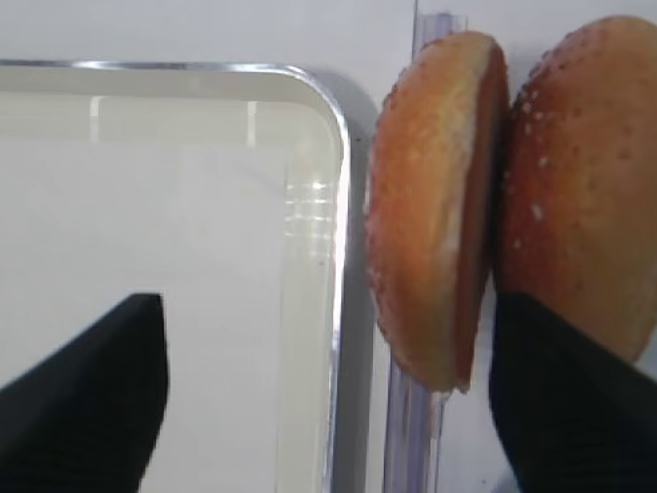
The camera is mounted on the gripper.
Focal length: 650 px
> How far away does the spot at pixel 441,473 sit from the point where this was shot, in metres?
It's about 0.248 metres away.
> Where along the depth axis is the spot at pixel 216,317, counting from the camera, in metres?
Approximately 0.264 metres.
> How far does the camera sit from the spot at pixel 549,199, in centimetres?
It's roughly 14.2 centimetres from the lens.
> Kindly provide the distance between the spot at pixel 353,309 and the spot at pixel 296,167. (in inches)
Estimated: 2.3 inches.
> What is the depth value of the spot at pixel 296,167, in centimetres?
Maybe 24.9 centimetres.
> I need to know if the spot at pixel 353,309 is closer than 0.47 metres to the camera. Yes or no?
yes
